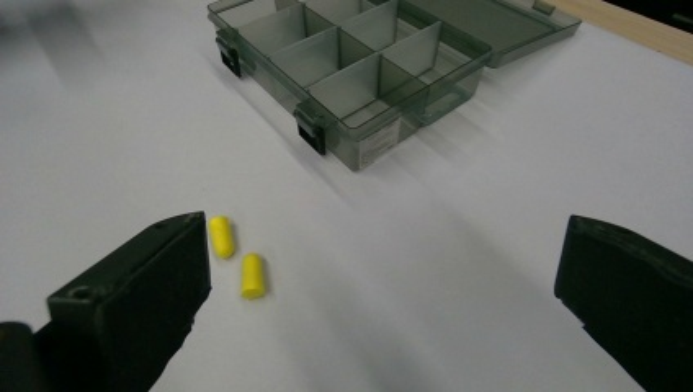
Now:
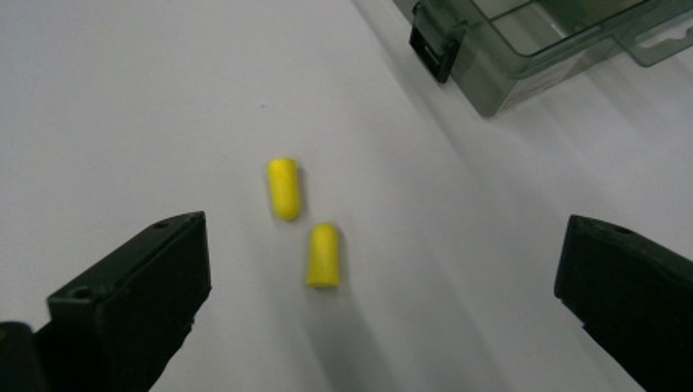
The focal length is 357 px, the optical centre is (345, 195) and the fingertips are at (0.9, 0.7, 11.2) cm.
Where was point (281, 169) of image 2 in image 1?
[218, 223]
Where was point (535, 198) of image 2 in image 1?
[396, 215]
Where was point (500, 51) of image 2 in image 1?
[342, 128]
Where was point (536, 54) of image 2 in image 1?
[361, 125]
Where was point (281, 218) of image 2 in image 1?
[221, 257]
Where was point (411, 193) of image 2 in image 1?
[311, 226]
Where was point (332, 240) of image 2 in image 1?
[257, 263]
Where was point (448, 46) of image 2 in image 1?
[316, 131]
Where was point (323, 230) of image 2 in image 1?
[250, 257]
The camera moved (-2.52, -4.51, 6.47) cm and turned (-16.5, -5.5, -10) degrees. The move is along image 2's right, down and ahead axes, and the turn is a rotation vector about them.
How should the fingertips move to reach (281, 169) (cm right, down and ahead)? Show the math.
Match in image 1: (218, 223)
Lens distortion: small
With the camera's turn undone = (218, 223) rotated by (16.5, 5.5, 10) degrees = (259, 100)
Shift in y = 100 - 169 = -69 px
Pixels from centre = 100 - 195 = -95 px
Depth = (focal length * move down - pixels from centre * move ahead) / shift = (357 * (-4.51) - (-95) * 6.47) / (-69) = (-1610.07 - (-614.65)) / (-69) = -995.42 / (-69) = 14.4 cm
Right of the camera = (x - centre x) * depth / focal length = (281 - 345) * 14.4 / 357 = -2.6 cm
Down from the camera = (y - centre y) * depth / focal length = (169 - 195) * 14.4 / 357 = -1.0 cm
From the fingertips = (right, down, depth) - fingertips = (-2.6, -1.0, 14.4) - (0.9, 0.7, 11.2) = (-3.5, -1.7, 3.2) cm
Between the fingers? no
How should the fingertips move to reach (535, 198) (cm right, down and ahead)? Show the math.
Match in image 1: (396, 215)
Lens distortion: small
With the camera's turn undone = (396, 215) rotated by (16.5, 5.5, 10) degrees = (438, 123)
Shift in x = 438 - 535 = -97 px
Pixels from centre = 438 - 345 = 93 px
Depth = (focal length * move right - pixels from centre * move ahead) / shift = (357 * (-2.52) - 93 * 6.47) / (-97) = (-899.64 - 601.71) / (-97) = -1501.35 / (-97) = 15.5 cm
Right of the camera = (x - centre x) * depth / focal length = (535 - 345) * 15.5 / 357 = 8.2 cm
Down from the camera = (y - centre y) * depth / focal length = (198 - 195) * 15.5 / 357 = 0.1 cm
From the fingertips = (right, down, depth) - fingertips = (8.2, 0.1, 15.5) - (0.9, 0.7, 11.2) = (7.3, -0.6, 4.3) cm
Between the fingers? no
